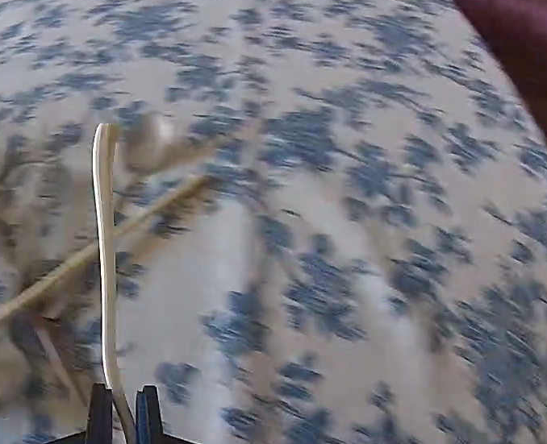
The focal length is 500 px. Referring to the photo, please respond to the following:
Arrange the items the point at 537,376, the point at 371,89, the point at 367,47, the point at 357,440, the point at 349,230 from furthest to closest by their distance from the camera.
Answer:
the point at 367,47 → the point at 371,89 → the point at 349,230 → the point at 537,376 → the point at 357,440

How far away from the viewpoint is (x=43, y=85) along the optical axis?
34.8 centimetres

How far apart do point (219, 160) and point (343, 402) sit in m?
0.158

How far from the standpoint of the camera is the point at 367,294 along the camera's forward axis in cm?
23.8

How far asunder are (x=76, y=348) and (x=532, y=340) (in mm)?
228

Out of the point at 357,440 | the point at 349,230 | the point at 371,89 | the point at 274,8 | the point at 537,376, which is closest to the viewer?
the point at 357,440

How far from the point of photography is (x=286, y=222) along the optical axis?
0.265 meters

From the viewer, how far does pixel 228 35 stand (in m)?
0.403

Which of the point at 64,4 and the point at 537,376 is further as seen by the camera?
the point at 64,4

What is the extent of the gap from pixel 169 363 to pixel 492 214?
208mm

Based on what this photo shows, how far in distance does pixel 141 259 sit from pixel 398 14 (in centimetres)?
37.5

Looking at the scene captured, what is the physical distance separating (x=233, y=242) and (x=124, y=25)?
10.80 inches

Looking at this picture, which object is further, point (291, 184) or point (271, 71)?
point (271, 71)

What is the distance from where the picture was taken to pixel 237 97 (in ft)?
1.115

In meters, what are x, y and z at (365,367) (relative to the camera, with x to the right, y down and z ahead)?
(0.043, 0.062, 0.213)

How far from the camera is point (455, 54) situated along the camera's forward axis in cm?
41.7

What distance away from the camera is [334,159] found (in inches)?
11.90

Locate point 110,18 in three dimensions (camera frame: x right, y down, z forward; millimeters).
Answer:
(-142, -198, 428)

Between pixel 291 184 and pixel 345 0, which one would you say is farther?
pixel 345 0

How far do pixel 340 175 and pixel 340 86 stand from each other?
0.320ft

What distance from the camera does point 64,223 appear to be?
25.3cm

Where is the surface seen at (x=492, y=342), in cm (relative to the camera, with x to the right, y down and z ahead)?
(11.3, 5.4, 22.6)

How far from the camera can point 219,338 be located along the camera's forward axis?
0.215m
